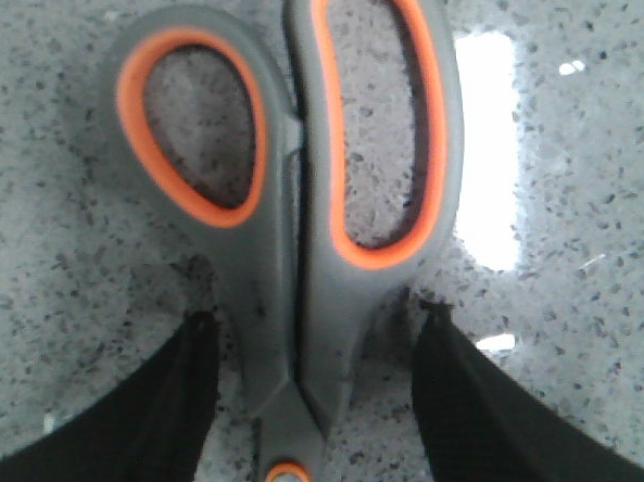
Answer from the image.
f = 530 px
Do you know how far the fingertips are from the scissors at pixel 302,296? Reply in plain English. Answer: Roughly 1.3 cm.
